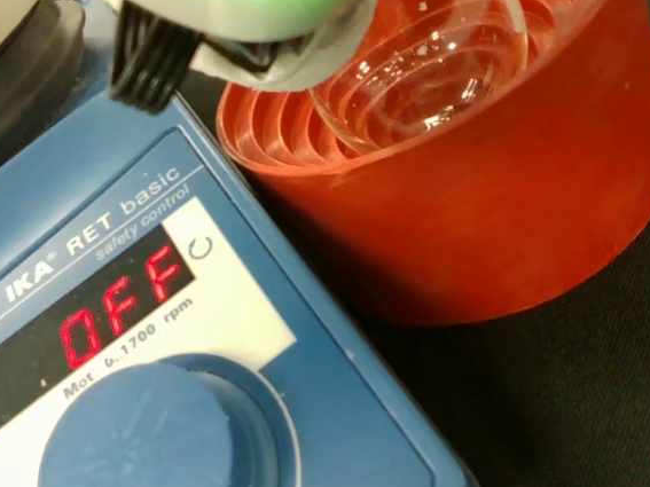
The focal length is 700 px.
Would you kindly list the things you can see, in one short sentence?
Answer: I can see a blue IKA device with a knob and display, a red ringed object, a clear glass item and part of a gripper.
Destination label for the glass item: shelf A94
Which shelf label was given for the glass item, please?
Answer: Shelf A94
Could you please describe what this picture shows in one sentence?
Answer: A close-up view shows a blue laboratory device beside a red, ringed holder with a clear, rounded glass item resting in it, on a dark surface.
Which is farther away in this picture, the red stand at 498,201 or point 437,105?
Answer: point 437,105
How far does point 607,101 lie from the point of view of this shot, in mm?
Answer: approx. 127 millimetres
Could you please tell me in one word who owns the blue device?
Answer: Unknown
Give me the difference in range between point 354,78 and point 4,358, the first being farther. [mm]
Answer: approx. 32 millimetres
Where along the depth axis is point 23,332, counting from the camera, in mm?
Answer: approx. 134 millimetres
